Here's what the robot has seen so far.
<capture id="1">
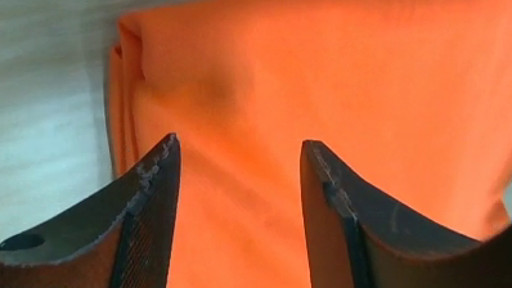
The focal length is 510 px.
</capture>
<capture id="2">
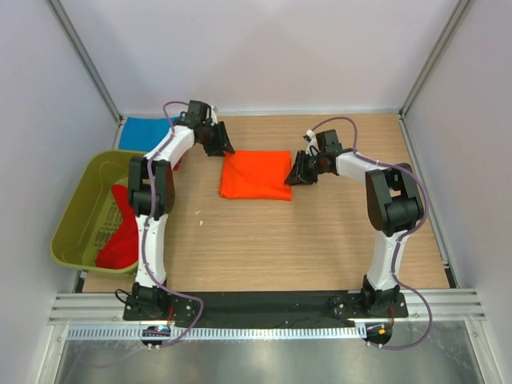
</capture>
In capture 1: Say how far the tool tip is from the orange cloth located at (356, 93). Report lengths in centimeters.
approximately 7.2 cm
